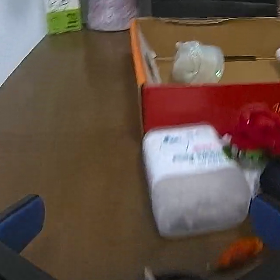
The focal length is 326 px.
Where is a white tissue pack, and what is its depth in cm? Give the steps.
Position in the image: (190, 177)
Edges: (148, 187), (242, 171)
Span in the image = √((242 - 148)² + (187 - 171)²) = 95 px
Physical span ≈ 6.6 cm
Depth = focal length · physical span / span in the image = 326 · 6.6 / 95 = 22.6 cm
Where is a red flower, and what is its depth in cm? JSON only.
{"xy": [264, 132], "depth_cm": 21.7}
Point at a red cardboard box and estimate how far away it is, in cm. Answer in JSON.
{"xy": [276, 102], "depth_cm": 27.2}
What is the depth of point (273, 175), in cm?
21.4
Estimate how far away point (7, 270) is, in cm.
6.5
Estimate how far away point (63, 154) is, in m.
0.31
